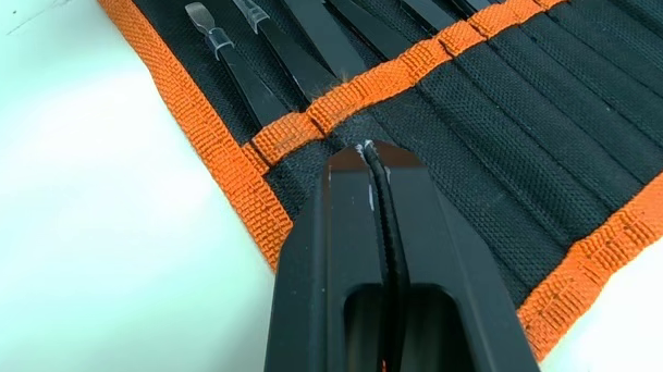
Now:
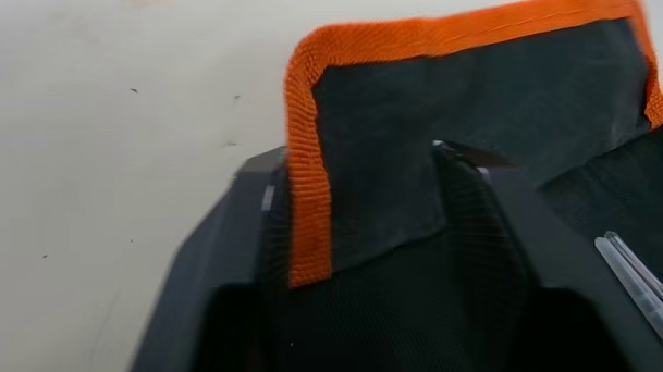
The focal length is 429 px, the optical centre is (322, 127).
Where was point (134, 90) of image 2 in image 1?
out of view
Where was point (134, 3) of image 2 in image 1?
out of view
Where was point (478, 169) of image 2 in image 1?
on the gripper
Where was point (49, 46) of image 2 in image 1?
out of view
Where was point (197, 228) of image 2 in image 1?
on the gripper
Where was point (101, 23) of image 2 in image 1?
out of view
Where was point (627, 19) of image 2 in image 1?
out of view
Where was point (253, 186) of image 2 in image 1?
on the gripper
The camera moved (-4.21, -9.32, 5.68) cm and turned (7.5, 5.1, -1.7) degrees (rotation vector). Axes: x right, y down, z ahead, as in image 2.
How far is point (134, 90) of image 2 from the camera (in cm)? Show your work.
Match in image 1: out of view, so can't triangulate
Depth by eye ≈ 12.3 cm
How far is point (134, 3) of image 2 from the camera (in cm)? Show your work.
Match in image 1: out of view, so can't triangulate
Depth by eye ≈ 14.7 cm
